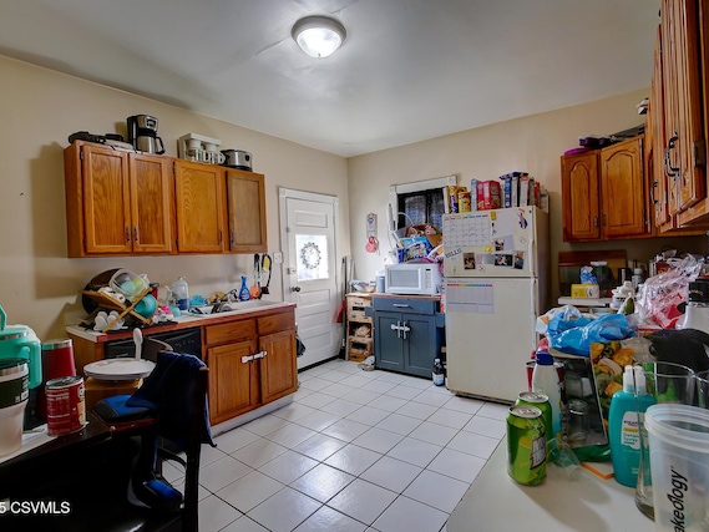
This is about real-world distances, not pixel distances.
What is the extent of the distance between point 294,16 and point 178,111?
170cm

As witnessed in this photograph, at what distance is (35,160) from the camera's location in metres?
2.44

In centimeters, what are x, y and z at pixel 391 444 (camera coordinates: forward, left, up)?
(256, -27, -129)

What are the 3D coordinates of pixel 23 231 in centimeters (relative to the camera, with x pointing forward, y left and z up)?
(238, 220, 23)

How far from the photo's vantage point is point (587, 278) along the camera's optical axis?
10.3ft

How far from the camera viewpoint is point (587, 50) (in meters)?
2.44

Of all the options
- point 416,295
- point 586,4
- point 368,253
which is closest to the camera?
point 586,4

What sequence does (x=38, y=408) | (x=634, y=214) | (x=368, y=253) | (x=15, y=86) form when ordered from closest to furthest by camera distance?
(x=38, y=408) < (x=15, y=86) < (x=634, y=214) < (x=368, y=253)

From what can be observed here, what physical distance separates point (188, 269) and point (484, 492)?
3.09 m

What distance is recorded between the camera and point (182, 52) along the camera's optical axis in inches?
91.9

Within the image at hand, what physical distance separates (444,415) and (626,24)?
9.90ft

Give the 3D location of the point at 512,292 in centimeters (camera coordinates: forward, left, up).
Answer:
(302, -136, -22)

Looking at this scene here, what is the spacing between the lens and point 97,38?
7.06 ft

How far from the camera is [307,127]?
3796mm

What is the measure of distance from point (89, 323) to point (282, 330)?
1.44 m

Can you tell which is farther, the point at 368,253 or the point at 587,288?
the point at 368,253

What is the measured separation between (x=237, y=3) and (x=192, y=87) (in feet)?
3.75

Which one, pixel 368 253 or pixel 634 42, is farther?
pixel 368 253

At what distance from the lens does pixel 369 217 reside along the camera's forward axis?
486 cm

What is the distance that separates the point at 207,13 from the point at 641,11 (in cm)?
248

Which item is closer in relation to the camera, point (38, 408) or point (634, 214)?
point (38, 408)

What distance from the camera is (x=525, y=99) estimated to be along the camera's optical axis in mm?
3206

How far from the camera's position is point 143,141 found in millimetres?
2726
